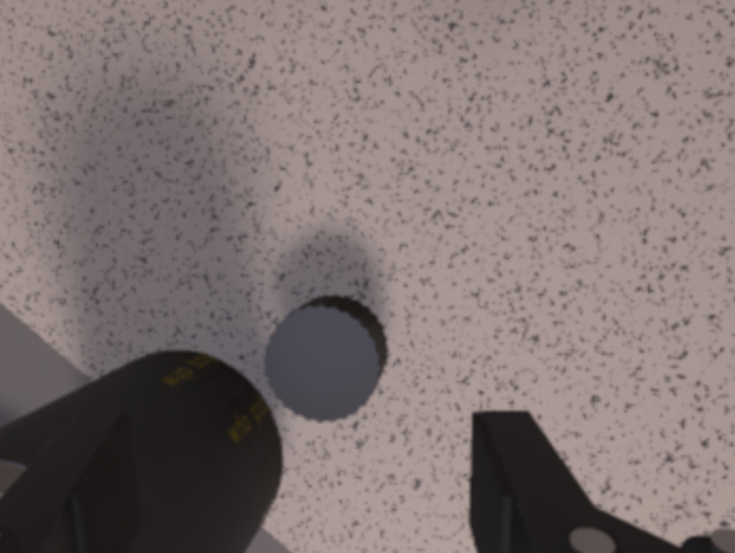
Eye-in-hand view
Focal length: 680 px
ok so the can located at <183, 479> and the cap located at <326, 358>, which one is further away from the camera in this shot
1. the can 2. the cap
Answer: 2. the cap
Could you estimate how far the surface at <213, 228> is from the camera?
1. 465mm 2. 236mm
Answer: 2. 236mm
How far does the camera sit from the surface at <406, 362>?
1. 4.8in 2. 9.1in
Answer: 2. 9.1in
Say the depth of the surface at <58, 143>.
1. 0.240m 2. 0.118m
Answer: 1. 0.240m
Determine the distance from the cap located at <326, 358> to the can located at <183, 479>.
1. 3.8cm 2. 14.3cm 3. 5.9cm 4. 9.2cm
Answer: 3. 5.9cm
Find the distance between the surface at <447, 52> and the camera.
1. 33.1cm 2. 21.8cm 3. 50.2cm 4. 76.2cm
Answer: 2. 21.8cm
